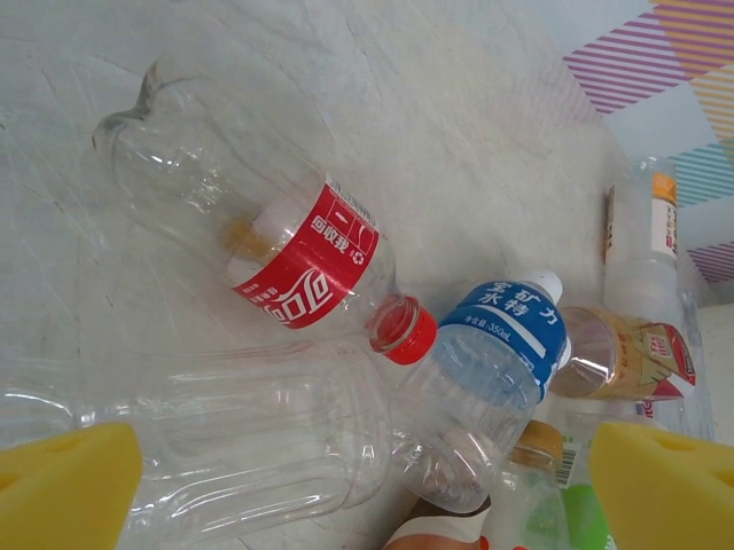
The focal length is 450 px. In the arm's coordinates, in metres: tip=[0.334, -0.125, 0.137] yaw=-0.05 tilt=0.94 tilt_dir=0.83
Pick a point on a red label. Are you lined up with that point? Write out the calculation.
Red label: pixel (322, 262)
Going straight down, the gripper lands at: (173, 414)
Error right in the image ≈ 0.029 m
Error up in the image ≈ 0.055 m
Image right, in the arm's axes = (cos(yaw), sin(yaw)) = (cos(-0.05), sin(-0.05)) = (0.999, -0.050)
Image up, in the arm's axes = (-sin(yaw), cos(yaw)) = (0.050, 0.999)
Move = error right × image right + error up × image up = 0.029 × (0.999, -0.050) + 0.055 × (0.050, 0.999) = (0.032, 0.053) m
Goal = tip + move = (0.334, -0.125) + (0.032, 0.053) = (0.366, -0.072) m
Distance to move = √(0.032² + 0.053²) = 0.062 m
Lined up (within 0.02 m)? 0.062 ≥ 0.02, so no
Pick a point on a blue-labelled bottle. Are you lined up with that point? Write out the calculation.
Blue-labelled bottle: pixel (465, 403)
Going straight down, the gripper lands at: (173, 414)
Error right in the image ≈ 0.117 m
Error up in the image ≈ 0.001 m
Image right, in the arm's axes = (cos(yaw), sin(yaw)) = (cos(-0.05), sin(-0.05)) = (0.999, -0.050)
Image up, in the arm's axes = (-sin(yaw), cos(yaw)) = (0.050, 0.999)
Move = error right × image right + error up × image up = 0.117 × (0.999, -0.050) + 0.001 × (0.050, 0.999) = (0.117, -0.005) m
Goal = tip + move = (0.334, -0.125) + (0.117, -0.005) = (0.451, -0.130) m
Distance to move = √(0.117² + (-0.005)²) = 0.117 m
Lined up (within 0.02 m)? 0.117 ≥ 0.02, so no
